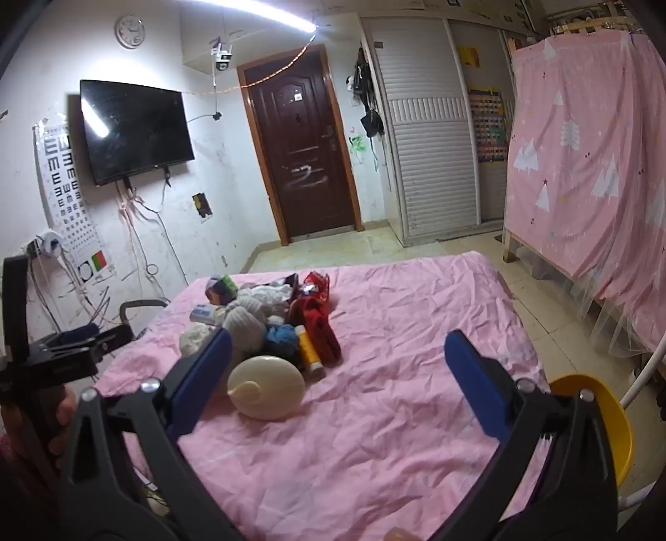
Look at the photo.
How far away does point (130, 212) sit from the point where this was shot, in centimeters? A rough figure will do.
Approx. 97cm
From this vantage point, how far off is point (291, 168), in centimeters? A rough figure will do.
Approx. 249cm
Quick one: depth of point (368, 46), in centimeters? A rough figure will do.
Approx. 143cm
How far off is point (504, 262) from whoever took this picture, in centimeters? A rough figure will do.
Approx. 160cm
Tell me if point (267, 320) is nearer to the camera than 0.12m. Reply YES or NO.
NO
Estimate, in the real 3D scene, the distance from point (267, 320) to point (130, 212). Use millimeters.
Approx. 1241mm
